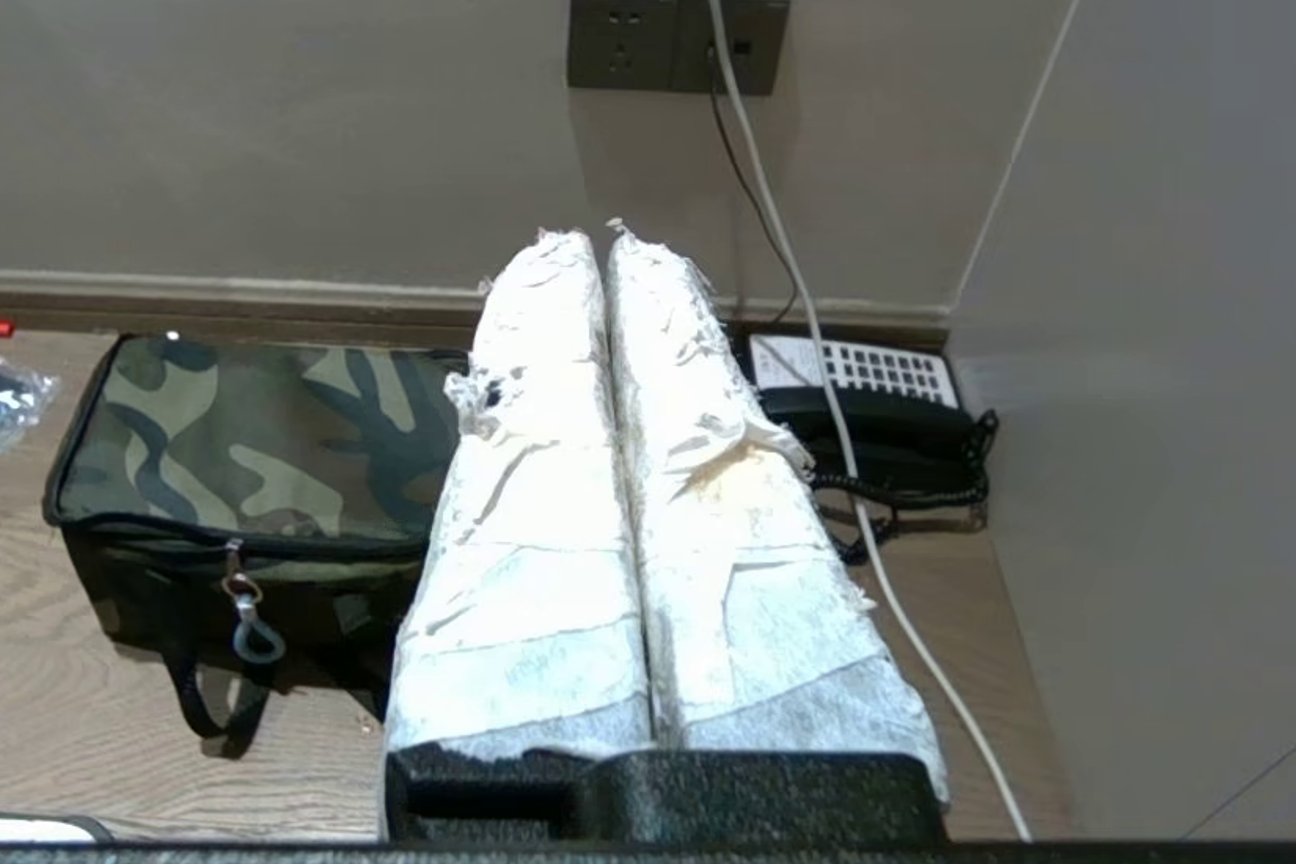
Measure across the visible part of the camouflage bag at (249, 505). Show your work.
Physical size ≈ 31.7 cm
Edge pixels: (235, 753), (259, 344)
Apparent size = √((259 - 235)² + (753 - 344)²) = 410 px
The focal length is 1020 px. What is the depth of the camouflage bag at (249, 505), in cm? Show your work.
Distance = focal length · physical size / apparent size = 1020 · 31.7 / 410 = 78.9 cm
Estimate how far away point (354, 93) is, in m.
0.871
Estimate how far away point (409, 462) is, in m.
0.758
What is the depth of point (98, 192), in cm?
96.1
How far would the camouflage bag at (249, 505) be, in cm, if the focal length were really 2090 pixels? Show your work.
Distance = focal length · physical size / apparent size = 2090 · 31.7 / 410 = 161.6 cm
